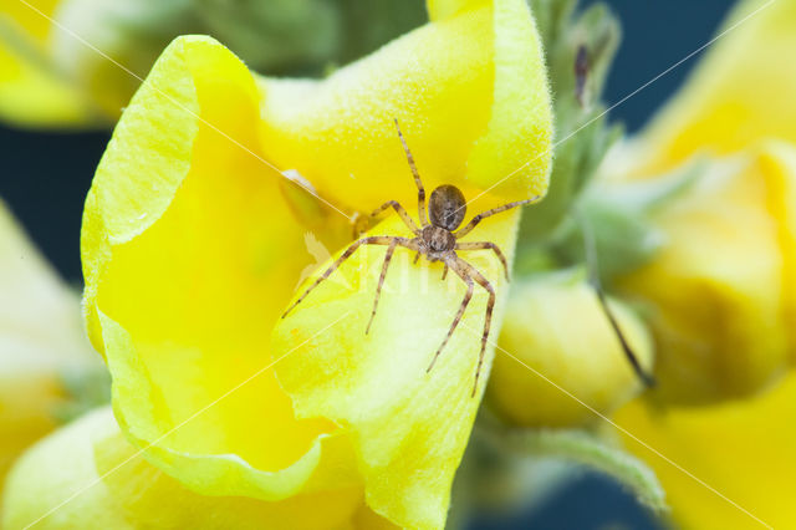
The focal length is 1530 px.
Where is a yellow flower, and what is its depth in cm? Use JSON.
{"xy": [564, 355], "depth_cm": 12.3}
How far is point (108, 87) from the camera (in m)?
0.15
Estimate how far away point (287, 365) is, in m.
0.10
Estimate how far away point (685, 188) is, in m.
0.14
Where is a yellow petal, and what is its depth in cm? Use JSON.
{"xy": [198, 284], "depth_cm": 10.6}
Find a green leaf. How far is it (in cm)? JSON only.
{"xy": [590, 459], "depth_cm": 11.2}
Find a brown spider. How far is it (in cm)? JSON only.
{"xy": [432, 246], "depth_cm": 10.8}
